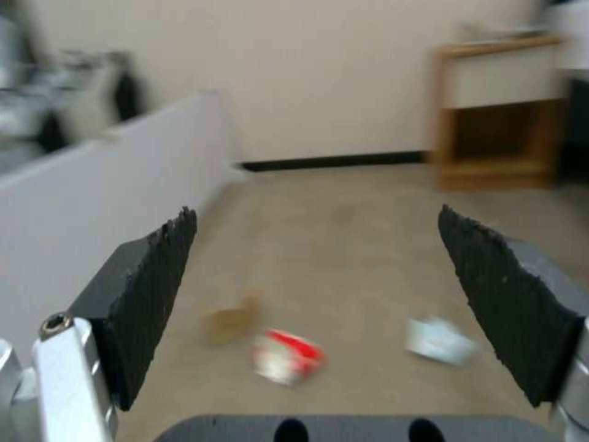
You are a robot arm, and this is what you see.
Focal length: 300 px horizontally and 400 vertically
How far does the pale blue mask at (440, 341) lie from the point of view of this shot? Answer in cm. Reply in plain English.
From where the picture was taken, the pale blue mask at (440, 341) is about 72.4cm away.

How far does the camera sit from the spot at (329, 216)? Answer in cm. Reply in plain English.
From where the picture was taken, the spot at (329, 216) is about 128.7cm away.

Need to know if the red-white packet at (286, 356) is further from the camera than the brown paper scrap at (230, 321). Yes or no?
No.

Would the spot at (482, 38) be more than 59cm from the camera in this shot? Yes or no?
Yes.

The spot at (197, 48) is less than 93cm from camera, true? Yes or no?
No.

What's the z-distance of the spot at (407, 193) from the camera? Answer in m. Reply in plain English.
From where the picture was taken, the spot at (407, 193) is about 1.347m away.

